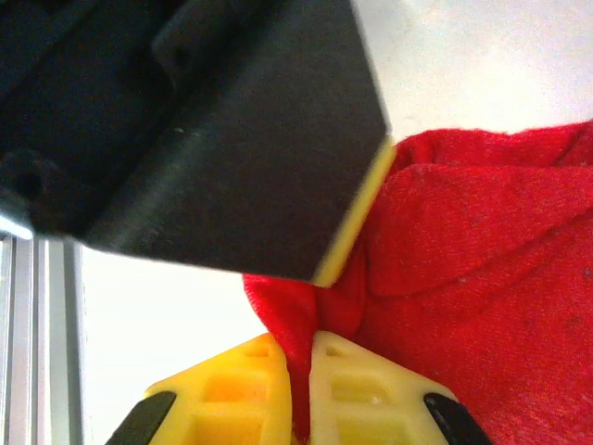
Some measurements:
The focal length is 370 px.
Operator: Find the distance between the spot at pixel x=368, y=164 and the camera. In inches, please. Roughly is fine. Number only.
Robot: 3
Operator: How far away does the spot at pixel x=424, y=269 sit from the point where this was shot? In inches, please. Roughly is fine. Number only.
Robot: 4
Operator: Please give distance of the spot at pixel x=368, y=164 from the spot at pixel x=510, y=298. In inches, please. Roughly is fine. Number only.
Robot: 2
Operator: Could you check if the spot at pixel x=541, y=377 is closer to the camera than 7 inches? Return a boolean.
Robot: True
